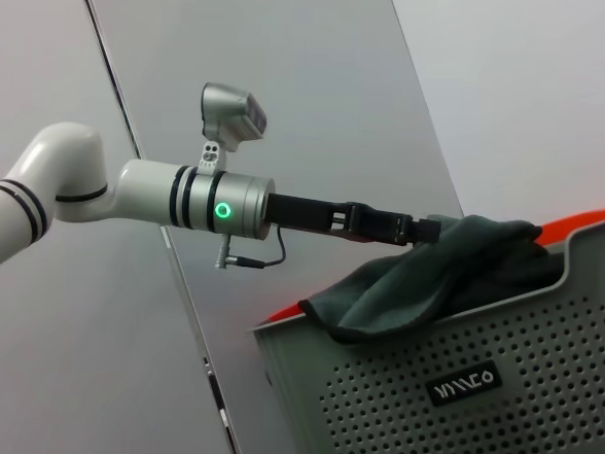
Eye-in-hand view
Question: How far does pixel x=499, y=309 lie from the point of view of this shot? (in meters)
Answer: 0.491

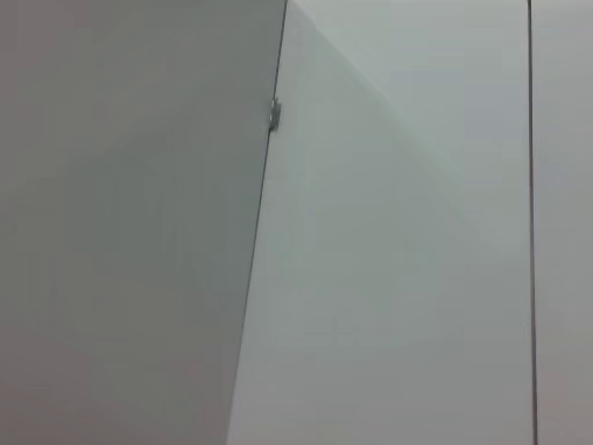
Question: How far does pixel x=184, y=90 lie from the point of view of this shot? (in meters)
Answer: 0.893

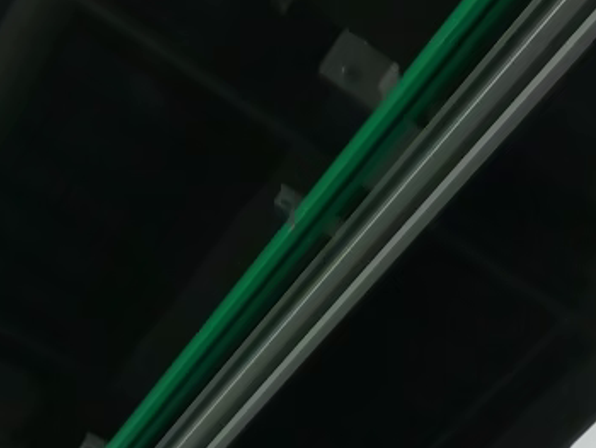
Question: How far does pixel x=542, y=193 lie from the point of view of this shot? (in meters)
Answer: 2.259

